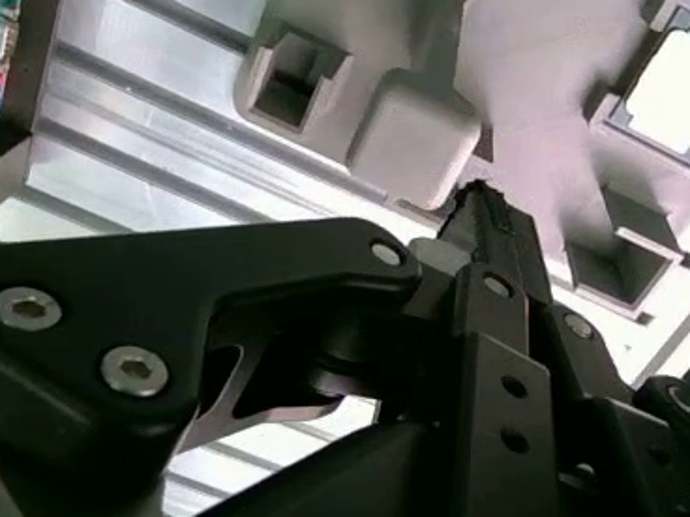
How far apart are the surface at [158, 409] and the surface at [184, 55] in real space, point to point? Answer in cm. A rough figure will do.

29 centimeters

Quick one: depth of the surface at [184, 55]? Answer in cm. A rough figure will do.

34 centimeters

From the viewpoint of this shot, is the surface at [364, 368] under 6 centimeters away?

no

Give me the depth of the surface at [595, 72]. Answer in cm. A rough figure will do.

31 centimeters

How far away from the viewer does the surface at [265, 14] sit? Answer in cm. A rough figure will do.

32 centimeters

Measure the straight-line distance from the surface at [265, 14] to the surface at [426, 201]. Answer in cm. A rough figure will do.

16 centimeters

From the camera, how far is the surface at [297, 156]? Answer in cm. A rough figure will do.

36 centimeters

